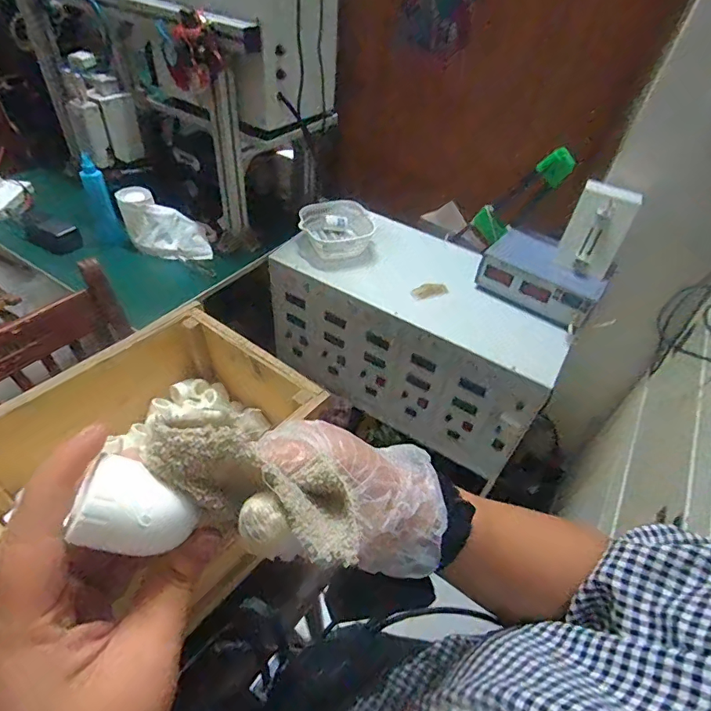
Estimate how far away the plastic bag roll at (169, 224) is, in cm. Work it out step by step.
Edge pixels: (114, 193), (212, 259)
Actual size ≈ 27.1 cm
Size in the image = sqrt((212 - 114)^2 + (259 - 193)^2) = 118 px
Focal length ≈ 460 px
Distance from the camera = focal length * actual size / size in the image = 460 * 27.1 / 118 = 105.6 cm
